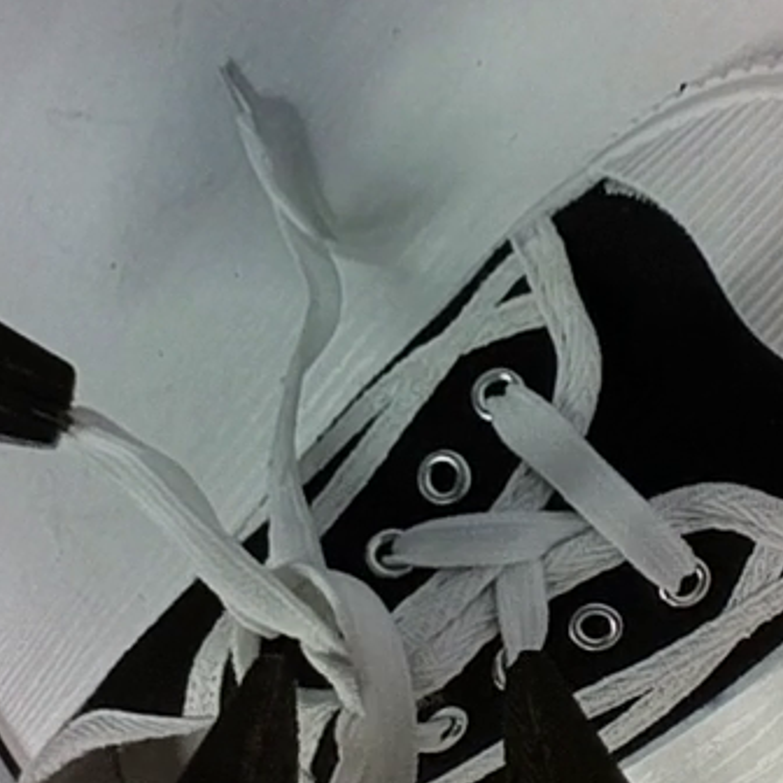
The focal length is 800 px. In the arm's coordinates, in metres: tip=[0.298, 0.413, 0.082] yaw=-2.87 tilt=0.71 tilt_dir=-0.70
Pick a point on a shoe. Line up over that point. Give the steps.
Shoe: at (681, 415)
Going straight down, the gripper lands at: (481, 629)
Offset right in the image ≈ 0.028 m
Offset up in the image ≈ 0.032 m
Image right, in the arm's axes = (cos(yaw), sin(yaw)) = (cos(-2.87), sin(-2.87)) = (-0.963, -0.268)
Image up, in the arm's axes = (-sin(yaw), cos(yaw)) = (0.268, -0.963)
Move = offset right × image right + offset up × image up = 0.028 × (-0.963, -0.268) + 0.032 × (0.268, -0.963) = (-0.018, -0.038) m
Target = tip + move = (0.298, 0.413) + (-0.018, -0.038) = (0.280, 0.375) m
Distance to move = √((-0.018)² + (-0.038)²) = 0.042 m
Lined up to begin with (within 0.02 m)? 0.042 ≥ 0.02, so no
